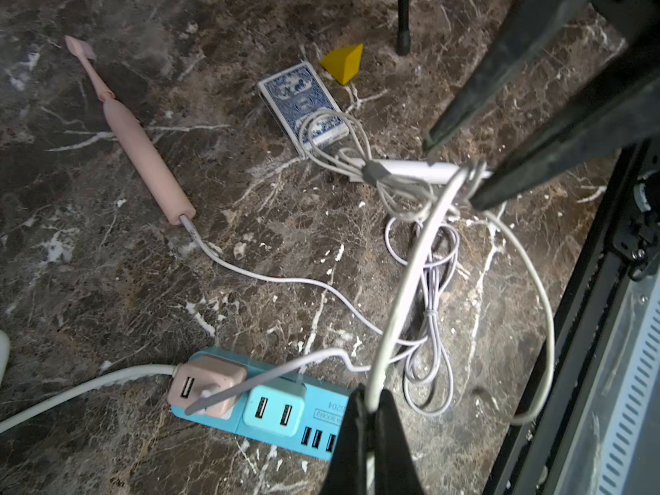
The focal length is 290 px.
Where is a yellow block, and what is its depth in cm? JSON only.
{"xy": [341, 62], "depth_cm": 33.6}
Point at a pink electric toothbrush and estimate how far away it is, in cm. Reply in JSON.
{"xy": [132, 137], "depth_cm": 28.3}
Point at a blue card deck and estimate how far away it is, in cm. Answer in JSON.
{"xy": [295, 94], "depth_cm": 32.3}
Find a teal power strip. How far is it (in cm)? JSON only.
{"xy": [312, 441], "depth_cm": 24.4}
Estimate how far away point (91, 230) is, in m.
0.276
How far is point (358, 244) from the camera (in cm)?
31.8
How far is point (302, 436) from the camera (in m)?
0.242
